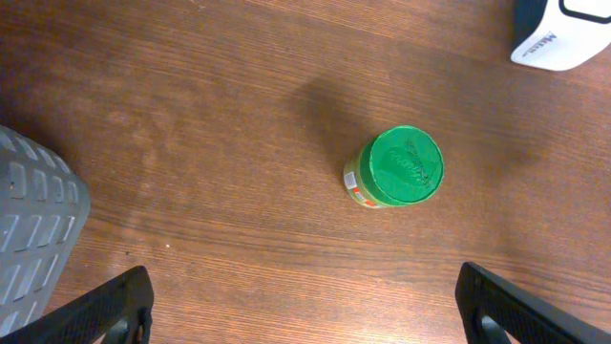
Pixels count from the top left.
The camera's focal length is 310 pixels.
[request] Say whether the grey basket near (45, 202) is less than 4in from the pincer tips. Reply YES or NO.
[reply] NO
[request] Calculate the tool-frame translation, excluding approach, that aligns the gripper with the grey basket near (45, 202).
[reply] left: 6.9in and down: 1.5in
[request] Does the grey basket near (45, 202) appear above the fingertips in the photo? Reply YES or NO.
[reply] YES
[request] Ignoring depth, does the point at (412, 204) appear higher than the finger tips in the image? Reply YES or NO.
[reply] YES
